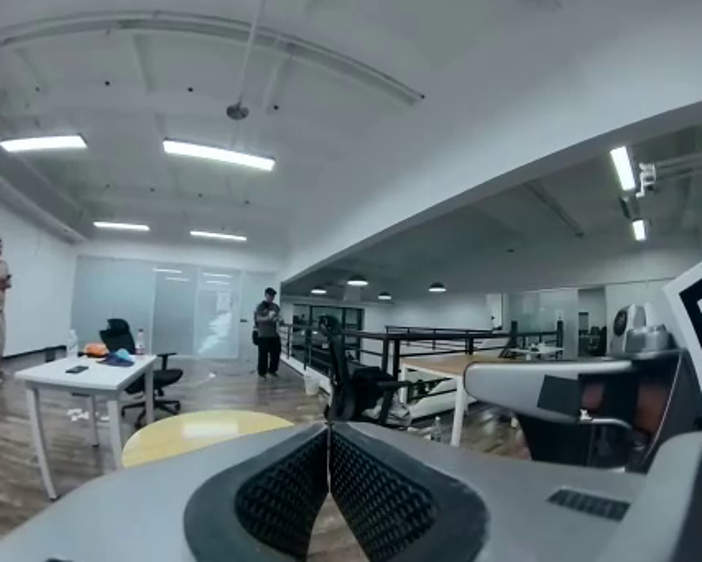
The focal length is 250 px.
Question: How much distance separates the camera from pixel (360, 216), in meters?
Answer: 3.20 meters

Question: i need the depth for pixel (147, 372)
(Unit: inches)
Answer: 57 inches

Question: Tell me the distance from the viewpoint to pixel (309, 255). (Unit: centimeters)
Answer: 478 centimeters

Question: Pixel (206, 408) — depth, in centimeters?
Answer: 240 centimeters

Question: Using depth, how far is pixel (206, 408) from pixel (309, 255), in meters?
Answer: 3.23 meters

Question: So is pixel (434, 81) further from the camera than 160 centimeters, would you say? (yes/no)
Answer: yes

